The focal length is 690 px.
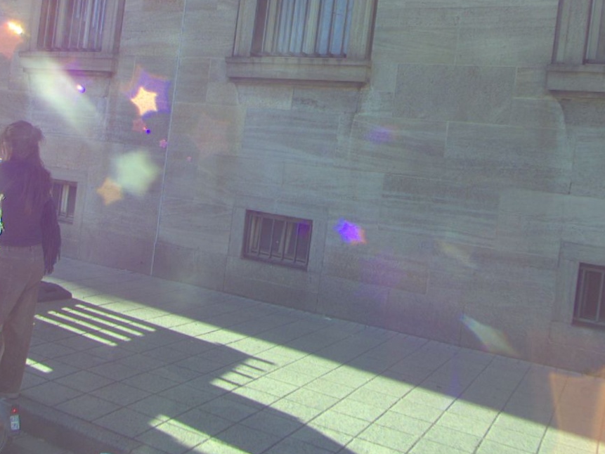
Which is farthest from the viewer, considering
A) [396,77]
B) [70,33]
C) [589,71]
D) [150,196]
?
[70,33]

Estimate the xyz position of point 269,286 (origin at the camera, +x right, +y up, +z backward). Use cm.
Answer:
(-38, -61, -761)

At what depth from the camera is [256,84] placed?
7691 mm

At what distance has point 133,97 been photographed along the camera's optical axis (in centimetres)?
839

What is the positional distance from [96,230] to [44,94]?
2045 millimetres

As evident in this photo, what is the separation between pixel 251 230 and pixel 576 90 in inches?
138

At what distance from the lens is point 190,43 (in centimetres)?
807

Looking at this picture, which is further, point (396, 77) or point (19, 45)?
point (19, 45)

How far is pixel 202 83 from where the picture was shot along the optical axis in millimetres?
7998

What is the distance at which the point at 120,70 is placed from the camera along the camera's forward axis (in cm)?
849

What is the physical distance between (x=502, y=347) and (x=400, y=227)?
4.63ft

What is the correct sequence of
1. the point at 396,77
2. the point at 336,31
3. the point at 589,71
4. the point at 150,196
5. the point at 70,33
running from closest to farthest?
the point at 589,71 → the point at 396,77 → the point at 336,31 → the point at 150,196 → the point at 70,33

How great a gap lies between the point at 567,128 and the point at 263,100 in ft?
10.0

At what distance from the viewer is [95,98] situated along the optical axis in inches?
341

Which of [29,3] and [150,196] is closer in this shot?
[150,196]

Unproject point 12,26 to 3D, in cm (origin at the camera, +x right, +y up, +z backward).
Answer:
(-413, 274, -930)

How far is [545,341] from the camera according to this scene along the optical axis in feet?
21.4

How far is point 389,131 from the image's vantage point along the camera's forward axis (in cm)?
711

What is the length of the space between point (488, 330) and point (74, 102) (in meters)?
5.71

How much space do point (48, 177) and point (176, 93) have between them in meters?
4.39

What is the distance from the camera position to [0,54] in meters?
9.37

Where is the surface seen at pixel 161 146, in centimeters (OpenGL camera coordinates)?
(-172, 94, -822)

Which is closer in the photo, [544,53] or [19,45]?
[544,53]
